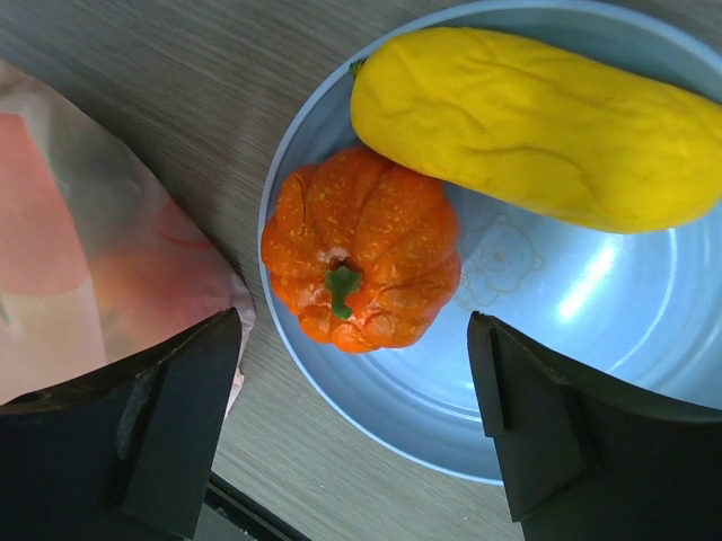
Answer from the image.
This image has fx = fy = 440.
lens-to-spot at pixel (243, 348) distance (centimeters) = 26
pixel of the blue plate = (530, 287)
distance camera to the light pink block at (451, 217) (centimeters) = not found
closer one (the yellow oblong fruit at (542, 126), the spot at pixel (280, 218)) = yellow oblong fruit at (542, 126)
